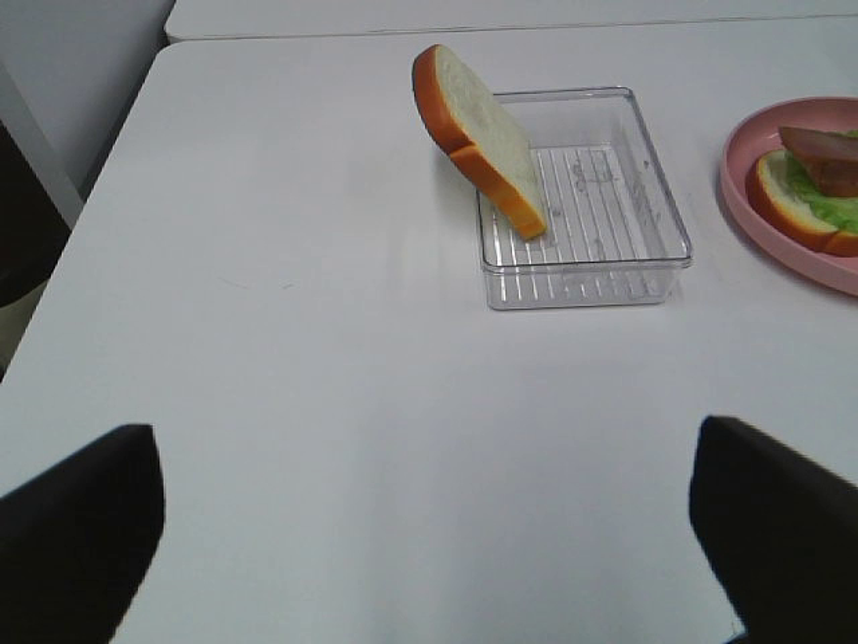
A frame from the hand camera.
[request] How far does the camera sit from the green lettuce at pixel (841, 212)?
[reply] 46.1 centimeters
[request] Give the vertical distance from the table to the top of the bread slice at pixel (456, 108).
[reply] 12.1 centimeters
